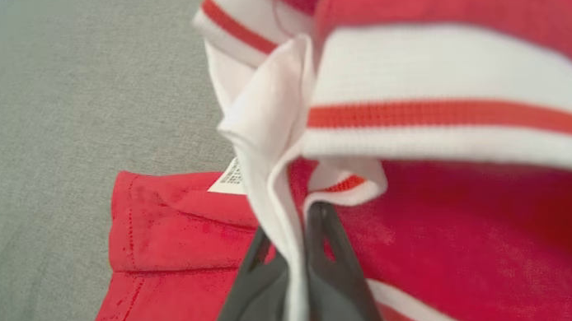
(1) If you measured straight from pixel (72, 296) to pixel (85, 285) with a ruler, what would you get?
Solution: 0.012m
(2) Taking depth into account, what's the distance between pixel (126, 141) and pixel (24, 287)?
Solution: 0.126m
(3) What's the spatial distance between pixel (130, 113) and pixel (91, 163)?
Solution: 0.047m
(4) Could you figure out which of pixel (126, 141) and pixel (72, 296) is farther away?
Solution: pixel (126, 141)
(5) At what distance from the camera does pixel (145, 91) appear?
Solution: 0.310m
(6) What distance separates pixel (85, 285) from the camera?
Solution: 0.255m
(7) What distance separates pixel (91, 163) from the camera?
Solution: 0.300m
